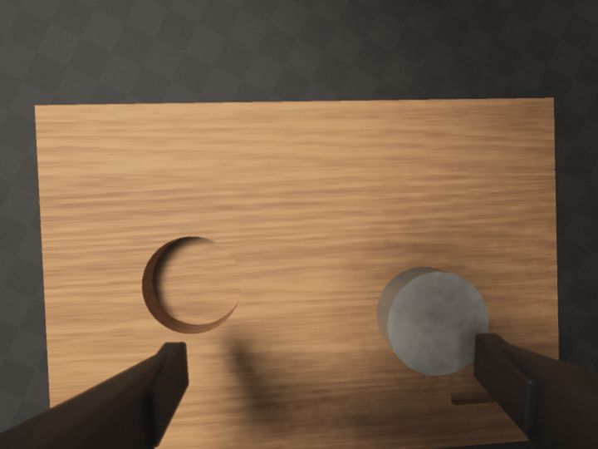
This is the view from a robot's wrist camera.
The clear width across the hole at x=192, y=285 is 3.9 cm.
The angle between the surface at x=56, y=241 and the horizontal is 0 deg.
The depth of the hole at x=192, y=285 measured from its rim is 1.3 cm.
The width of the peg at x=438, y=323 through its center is 4.0 cm.
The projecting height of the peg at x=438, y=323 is 1.5 cm.
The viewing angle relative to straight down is 4 deg.
